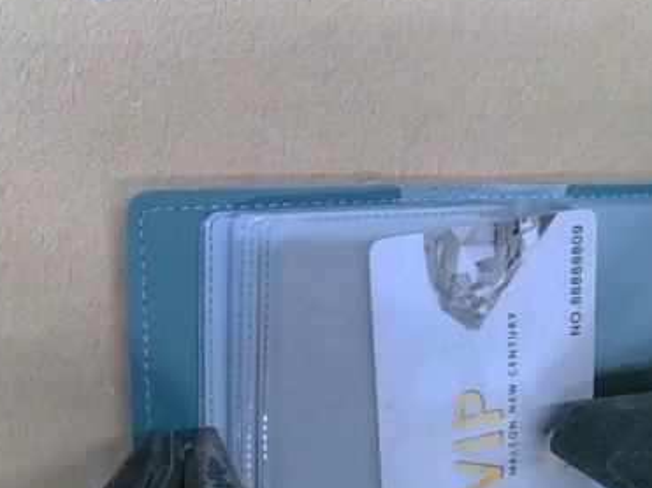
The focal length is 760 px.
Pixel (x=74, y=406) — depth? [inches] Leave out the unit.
5.8

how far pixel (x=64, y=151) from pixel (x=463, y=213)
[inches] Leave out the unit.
3.4

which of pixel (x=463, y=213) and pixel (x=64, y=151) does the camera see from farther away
pixel (x=463, y=213)

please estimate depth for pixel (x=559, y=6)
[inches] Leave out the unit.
7.0

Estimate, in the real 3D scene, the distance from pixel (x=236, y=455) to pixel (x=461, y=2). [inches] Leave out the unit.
4.2

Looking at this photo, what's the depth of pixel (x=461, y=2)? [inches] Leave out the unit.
6.7

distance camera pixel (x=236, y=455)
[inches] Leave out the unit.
6.2

